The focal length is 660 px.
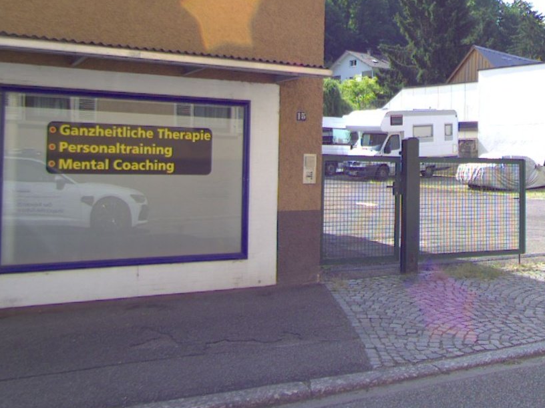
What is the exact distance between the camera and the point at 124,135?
6990mm

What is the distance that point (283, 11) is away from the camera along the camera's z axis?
755 cm

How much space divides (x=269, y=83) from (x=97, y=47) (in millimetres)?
2188

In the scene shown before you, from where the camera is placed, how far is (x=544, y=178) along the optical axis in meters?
23.8

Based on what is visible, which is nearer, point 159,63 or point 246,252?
point 159,63

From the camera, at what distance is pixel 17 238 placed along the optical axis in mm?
6642

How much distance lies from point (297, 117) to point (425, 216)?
6.74 metres

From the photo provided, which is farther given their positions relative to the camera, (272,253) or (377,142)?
(377,142)

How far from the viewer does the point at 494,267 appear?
28.3 feet

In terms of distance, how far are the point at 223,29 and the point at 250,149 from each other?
1.32 metres

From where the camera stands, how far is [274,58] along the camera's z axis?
24.7 ft

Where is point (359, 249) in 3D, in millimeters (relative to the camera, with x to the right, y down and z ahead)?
(1292, 636, 9682)

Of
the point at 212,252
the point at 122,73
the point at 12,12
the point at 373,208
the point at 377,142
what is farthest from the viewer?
the point at 377,142

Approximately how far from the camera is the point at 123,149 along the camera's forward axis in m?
7.02

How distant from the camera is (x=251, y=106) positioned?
24.5 ft

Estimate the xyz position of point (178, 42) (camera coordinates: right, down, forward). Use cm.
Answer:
(-99, -166, 709)

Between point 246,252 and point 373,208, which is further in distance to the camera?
point 373,208

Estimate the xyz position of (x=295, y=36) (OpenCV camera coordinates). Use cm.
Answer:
(27, -191, 768)

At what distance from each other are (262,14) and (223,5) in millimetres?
479

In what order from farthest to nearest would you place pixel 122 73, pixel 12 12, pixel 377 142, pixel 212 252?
1. pixel 377 142
2. pixel 212 252
3. pixel 122 73
4. pixel 12 12

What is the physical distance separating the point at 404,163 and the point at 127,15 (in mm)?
3729

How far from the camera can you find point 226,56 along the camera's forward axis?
6437 millimetres

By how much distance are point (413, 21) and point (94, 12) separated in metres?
53.7
